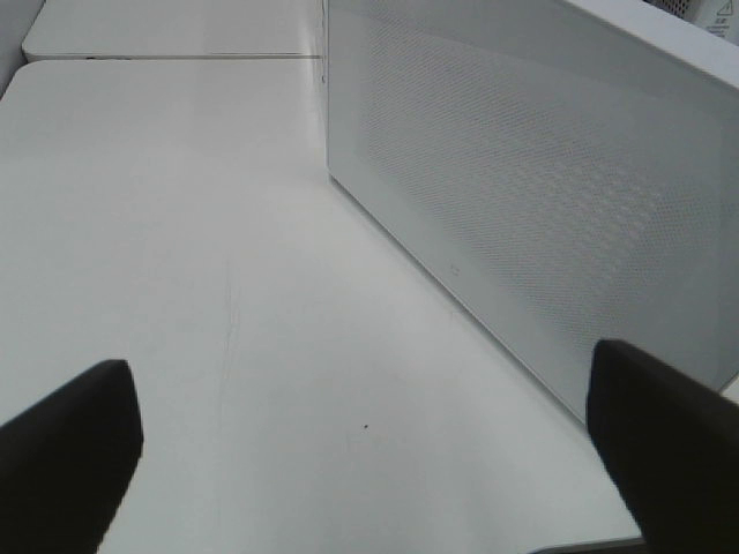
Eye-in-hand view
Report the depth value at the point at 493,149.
345 millimetres.
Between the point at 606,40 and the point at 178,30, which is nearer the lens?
The point at 606,40.
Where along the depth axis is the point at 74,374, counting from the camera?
404 millimetres.
